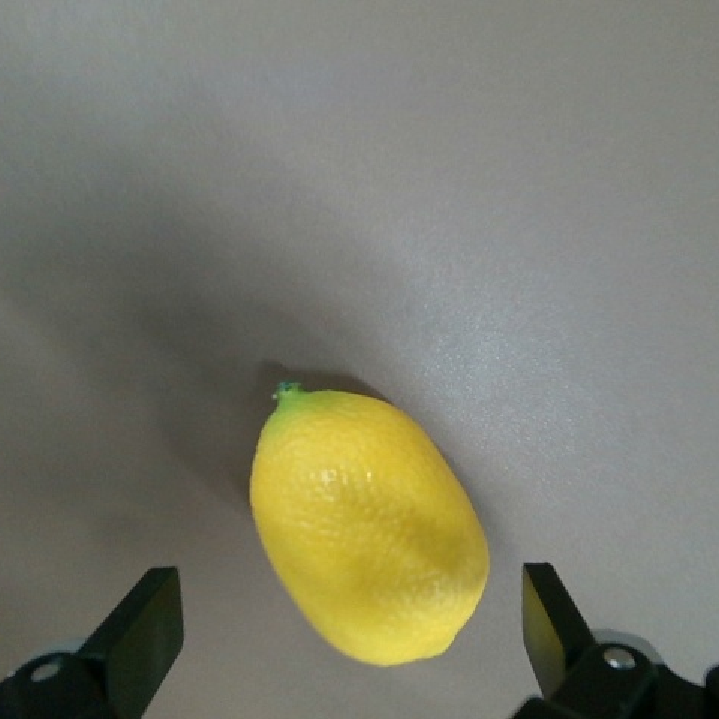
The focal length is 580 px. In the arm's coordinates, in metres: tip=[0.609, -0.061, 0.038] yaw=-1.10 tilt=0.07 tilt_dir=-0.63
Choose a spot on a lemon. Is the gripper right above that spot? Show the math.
Lemon: pixel (366, 525)
Where the gripper would land: (353, 572)
Gap right in the image: about 0.003 m
Gap up in the image: about 0.017 m
Image right, in the arm's axes = (cos(yaw), sin(yaw)) = (cos(-1.10), sin(-1.10)) = (0.454, -0.891)
Image up, in the arm's axes = (-sin(yaw), cos(yaw)) = (0.891, 0.454)
Move = gap right * image right + gap up * image up = 0.003 * (0.454, -0.891) + 0.017 * (0.891, 0.454) = (0.017, 0.005) m
Goal = tip + move = (0.609, -0.061) + (0.017, 0.005) = (0.626, -0.056) m
Distance to move = sqrt(0.017^2 + 0.005^2) = 0.018 m
Lined up (within 0.02 m)? 0.018 < 0.02, so yes
